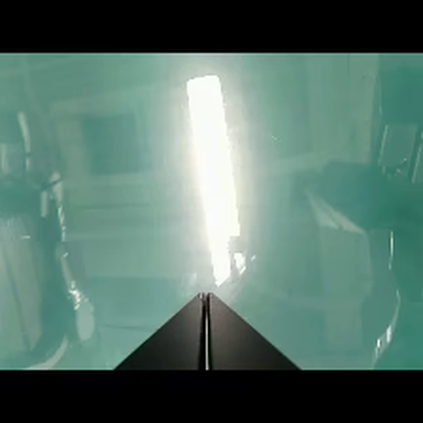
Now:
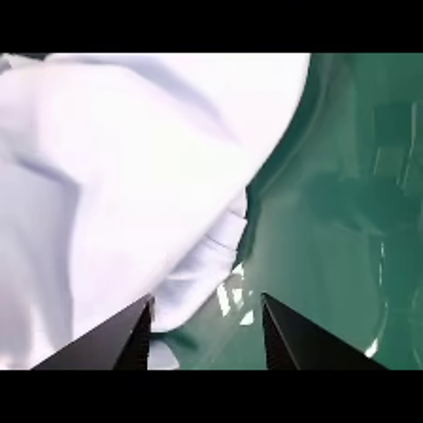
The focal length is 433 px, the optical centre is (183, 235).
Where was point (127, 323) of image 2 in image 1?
on the gripper
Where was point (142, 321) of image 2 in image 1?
on the gripper
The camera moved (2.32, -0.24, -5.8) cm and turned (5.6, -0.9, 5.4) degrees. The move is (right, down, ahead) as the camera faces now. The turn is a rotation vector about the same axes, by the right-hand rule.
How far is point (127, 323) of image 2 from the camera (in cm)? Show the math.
Match in image 1: it moves with the camera, so can't triangulate
Depth by eye ≈ 13.6 cm
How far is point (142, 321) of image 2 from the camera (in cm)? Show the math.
Match in image 1: it moves with the camera, so can't triangulate
Depth by eye ≈ 14.5 cm
